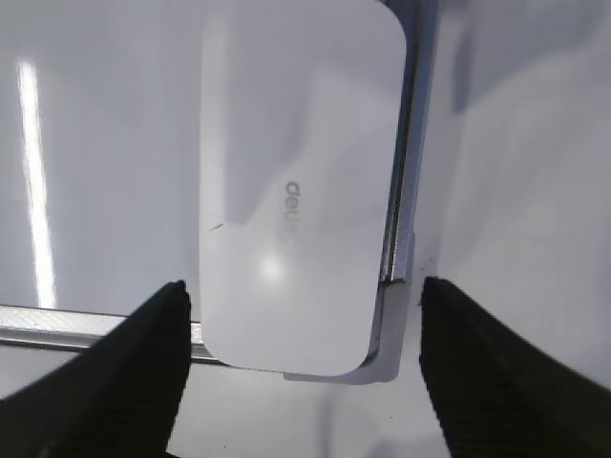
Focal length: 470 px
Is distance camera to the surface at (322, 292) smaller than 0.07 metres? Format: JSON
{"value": false}
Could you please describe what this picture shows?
A white, rounded rectangular object that looks like a whiteboard eraser rests near the corner of a glossy, metal-framed white board, with two dark gripper fingers at the bottom of the view.
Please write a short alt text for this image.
Dark gripper fingers near a white rounded block at the corner of a framed board.
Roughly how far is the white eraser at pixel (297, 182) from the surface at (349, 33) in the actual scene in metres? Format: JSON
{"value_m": 0.048}
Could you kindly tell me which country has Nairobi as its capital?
Nairobi is the capital of Kenya.
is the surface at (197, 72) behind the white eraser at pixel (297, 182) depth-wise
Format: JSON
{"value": true}
